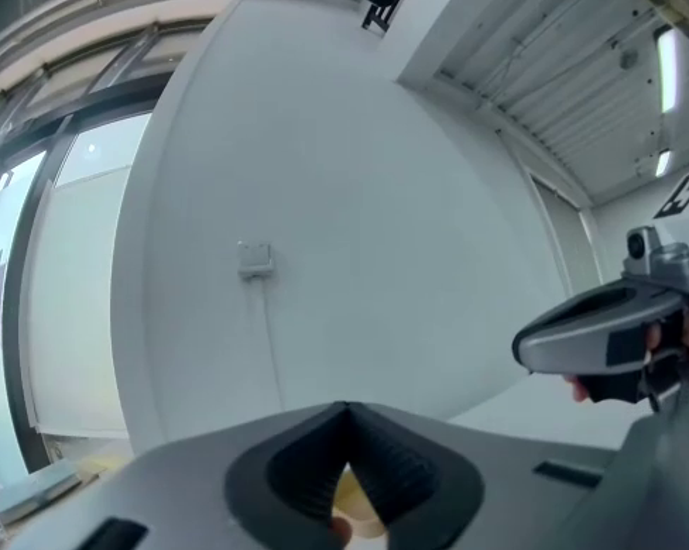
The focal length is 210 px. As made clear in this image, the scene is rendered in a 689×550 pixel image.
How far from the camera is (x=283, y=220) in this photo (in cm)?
58.3

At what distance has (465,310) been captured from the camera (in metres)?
0.708

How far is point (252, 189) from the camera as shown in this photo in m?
0.581

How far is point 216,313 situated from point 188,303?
0.075 metres

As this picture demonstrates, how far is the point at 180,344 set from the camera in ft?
1.332

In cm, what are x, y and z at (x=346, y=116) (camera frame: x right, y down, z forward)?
(0.7, -68.8, 82.1)

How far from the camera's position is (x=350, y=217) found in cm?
65.9

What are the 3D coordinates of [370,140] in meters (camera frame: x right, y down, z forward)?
(0.105, -0.560, 0.813)

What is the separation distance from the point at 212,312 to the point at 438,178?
1004 millimetres

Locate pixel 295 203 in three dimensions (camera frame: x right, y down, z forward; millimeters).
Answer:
(-143, -211, 612)

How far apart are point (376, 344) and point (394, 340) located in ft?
0.197

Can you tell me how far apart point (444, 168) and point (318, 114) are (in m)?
0.618

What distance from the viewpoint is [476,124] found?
1.360 metres

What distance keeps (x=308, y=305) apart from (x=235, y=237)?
264mm

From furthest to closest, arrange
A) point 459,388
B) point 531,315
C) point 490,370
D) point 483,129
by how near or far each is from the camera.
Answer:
point 483,129, point 531,315, point 490,370, point 459,388

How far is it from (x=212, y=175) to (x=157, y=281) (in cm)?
34.0

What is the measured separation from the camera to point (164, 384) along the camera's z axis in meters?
0.364

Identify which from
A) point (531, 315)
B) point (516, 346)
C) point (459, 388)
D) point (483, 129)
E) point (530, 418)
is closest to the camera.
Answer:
point (516, 346)

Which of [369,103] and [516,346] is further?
[369,103]

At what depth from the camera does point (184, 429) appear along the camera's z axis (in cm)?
34.5

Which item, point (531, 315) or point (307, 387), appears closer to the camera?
point (307, 387)

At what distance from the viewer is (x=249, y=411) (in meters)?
0.409

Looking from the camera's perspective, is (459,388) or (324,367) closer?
(324,367)
